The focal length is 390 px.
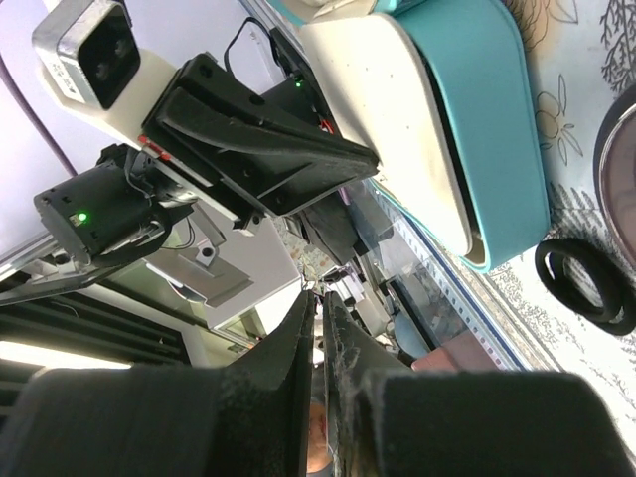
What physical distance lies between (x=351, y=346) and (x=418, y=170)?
106mm

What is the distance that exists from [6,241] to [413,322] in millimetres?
817

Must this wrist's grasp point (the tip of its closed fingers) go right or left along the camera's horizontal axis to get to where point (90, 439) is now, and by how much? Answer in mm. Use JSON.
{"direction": "left", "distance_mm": 17}

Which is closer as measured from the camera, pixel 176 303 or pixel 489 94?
pixel 489 94

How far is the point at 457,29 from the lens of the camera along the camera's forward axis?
119 mm

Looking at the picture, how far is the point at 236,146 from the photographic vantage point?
21.8 centimetres

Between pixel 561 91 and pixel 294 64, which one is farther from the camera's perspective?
pixel 294 64

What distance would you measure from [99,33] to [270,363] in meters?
0.194

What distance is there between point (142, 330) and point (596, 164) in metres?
4.455

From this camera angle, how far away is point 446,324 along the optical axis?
0.484 meters

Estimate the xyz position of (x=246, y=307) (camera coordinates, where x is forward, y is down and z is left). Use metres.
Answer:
(2.490, 0.413, 0.477)

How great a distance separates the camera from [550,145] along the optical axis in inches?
5.42

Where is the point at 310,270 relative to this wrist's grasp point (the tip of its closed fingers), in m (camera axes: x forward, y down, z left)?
(2.281, 0.154, 0.068)

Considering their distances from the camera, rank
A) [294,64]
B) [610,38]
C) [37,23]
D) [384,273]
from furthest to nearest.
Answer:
[384,273] → [37,23] → [294,64] → [610,38]

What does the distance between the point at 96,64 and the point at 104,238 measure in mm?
119

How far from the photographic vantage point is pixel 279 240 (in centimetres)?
255.3

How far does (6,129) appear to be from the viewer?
602mm

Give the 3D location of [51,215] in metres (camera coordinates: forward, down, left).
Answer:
(0.251, -0.018, 0.177)

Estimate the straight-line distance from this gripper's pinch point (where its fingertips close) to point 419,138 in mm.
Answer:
70

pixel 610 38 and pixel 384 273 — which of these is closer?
pixel 610 38

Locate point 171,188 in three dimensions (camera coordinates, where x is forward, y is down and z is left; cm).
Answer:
(28.2, -4.0, 10.9)

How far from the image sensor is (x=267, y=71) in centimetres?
73.6

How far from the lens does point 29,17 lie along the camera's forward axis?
509mm

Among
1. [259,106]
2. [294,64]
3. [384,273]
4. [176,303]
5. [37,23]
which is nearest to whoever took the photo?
[259,106]

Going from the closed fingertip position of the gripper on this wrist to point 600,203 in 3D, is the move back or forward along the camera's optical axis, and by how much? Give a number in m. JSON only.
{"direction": "back", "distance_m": 0.035}

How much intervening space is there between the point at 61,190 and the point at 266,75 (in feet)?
1.881

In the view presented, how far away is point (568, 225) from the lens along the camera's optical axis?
5.99 inches
